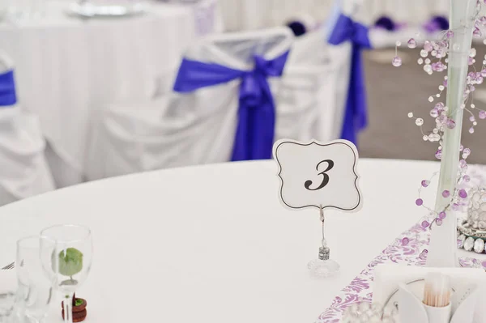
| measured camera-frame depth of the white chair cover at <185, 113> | 10.7 ft |
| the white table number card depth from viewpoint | 4.9 ft |
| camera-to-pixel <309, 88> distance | 11.5 ft |
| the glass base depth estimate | 4.9 ft |
